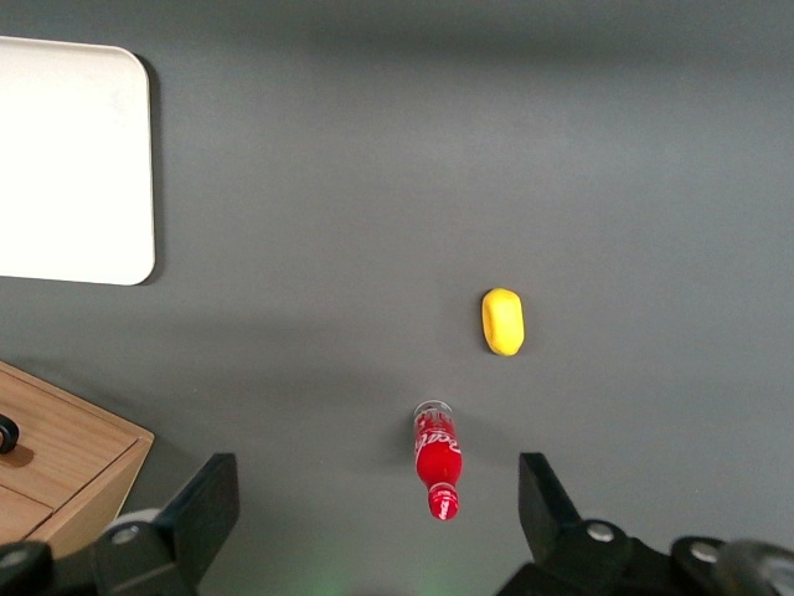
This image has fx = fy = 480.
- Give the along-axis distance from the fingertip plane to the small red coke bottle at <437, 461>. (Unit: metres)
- About 0.323 m, forward only.
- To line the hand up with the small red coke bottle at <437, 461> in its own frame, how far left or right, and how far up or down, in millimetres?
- To line the gripper up with the small red coke bottle at <437, 461> in its own frame, it should move 43 mm right and 158 mm down.
